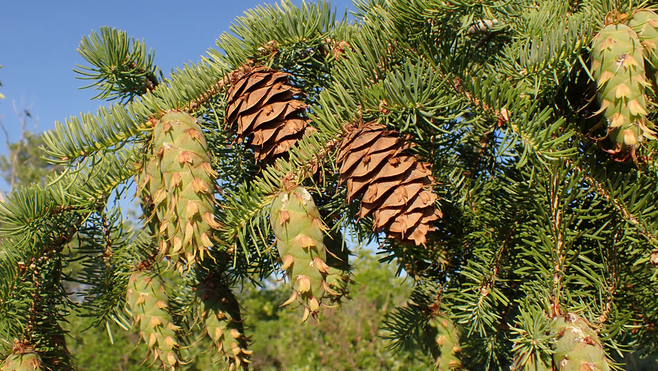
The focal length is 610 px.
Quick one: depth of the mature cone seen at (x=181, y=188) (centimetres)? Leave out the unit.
42.9
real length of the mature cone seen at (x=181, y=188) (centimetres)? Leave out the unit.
11.0
